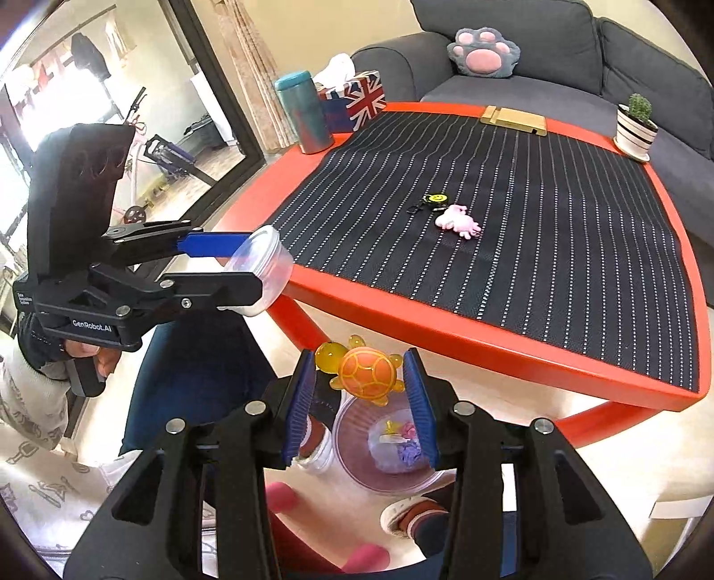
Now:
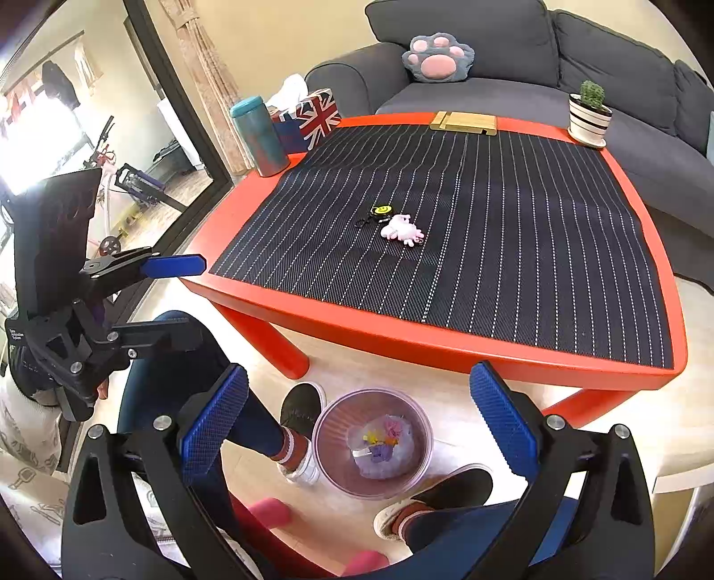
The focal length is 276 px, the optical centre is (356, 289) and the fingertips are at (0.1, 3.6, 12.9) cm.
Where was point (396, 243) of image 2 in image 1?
[451, 234]
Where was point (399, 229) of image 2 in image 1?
[455, 219]
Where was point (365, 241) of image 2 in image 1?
[418, 228]
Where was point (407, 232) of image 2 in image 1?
[463, 224]
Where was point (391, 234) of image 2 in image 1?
[446, 224]
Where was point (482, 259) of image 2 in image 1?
[536, 261]
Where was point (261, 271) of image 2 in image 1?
[303, 250]
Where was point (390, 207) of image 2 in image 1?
[445, 196]
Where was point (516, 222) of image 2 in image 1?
[568, 227]
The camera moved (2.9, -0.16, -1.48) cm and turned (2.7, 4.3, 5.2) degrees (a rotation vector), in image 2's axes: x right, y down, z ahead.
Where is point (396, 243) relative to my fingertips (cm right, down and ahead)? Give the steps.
In image 1: (451, 234)
Lens distortion: too large to triangulate
Depth ≈ 29.2 cm
Right of the camera = (x - centre x) * depth / focal length = (396 - 356) * 29.2 / 276 = 4.2 cm
Down from the camera = (y - centre y) * depth / focal length = (243 - 289) * 29.2 / 276 = -4.9 cm
Offset = (right, down, depth) - fingertips = (4.2, -4.9, 29.2) - (0.1, 3.6, 12.9) = (4.1, -8.5, 16.3) cm
If I closed now, would that point be between the fingertips? no
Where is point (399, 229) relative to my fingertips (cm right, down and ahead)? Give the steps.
In image 1: (455, 219)
Lens distortion: too large to triangulate
Depth ≈ 28.4 cm
Right of the camera ≈ 4.5 cm
Down from the camera ≈ -6.4 cm
Offset = (right, down, depth) - fingertips = (4.5, -6.4, 28.4) - (0.1, 3.6, 12.9) = (4.4, -10.0, 15.5) cm
If I closed now, would that point be between the fingertips? no
